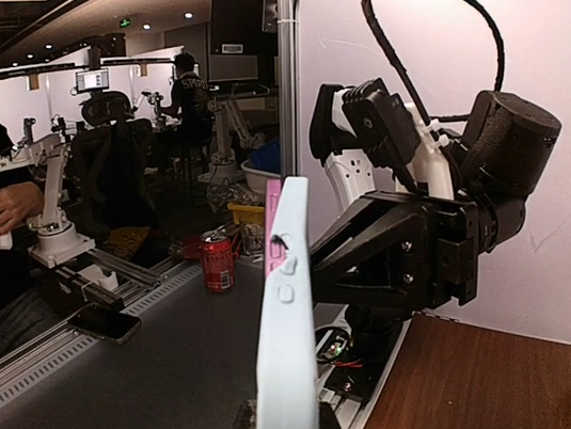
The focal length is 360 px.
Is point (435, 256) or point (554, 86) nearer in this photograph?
point (435, 256)

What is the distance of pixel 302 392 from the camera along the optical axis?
6.2 centimetres

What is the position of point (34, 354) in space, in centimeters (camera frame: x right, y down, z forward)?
(-44.9, 24.6, 50.5)

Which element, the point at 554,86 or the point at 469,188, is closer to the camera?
the point at 469,188

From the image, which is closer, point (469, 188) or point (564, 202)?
point (469, 188)

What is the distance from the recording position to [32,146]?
709 mm

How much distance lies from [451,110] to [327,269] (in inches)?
19.25

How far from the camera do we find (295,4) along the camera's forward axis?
2.020 ft

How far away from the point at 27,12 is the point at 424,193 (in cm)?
577.4

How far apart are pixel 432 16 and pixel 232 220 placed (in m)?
0.723

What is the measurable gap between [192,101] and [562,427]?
3.497 meters

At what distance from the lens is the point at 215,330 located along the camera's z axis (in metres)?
0.606

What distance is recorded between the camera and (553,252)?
53.1 centimetres

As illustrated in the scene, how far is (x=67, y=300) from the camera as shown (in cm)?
70.4

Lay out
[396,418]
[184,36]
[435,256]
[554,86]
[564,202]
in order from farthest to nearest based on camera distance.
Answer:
[184,36] > [564,202] > [554,86] > [396,418] > [435,256]

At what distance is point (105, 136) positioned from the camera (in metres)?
1.638

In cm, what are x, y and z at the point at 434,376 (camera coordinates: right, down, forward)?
(22.8, 24.5, 48.2)

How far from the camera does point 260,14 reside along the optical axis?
2.422ft

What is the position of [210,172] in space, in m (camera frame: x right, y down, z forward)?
(-0.286, -0.162, 1.365)

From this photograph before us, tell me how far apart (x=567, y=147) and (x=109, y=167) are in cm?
185.7

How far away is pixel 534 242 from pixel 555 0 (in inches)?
16.66

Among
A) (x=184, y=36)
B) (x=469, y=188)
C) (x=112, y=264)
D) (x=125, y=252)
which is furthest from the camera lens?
(x=184, y=36)

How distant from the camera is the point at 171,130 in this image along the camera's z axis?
3441 millimetres
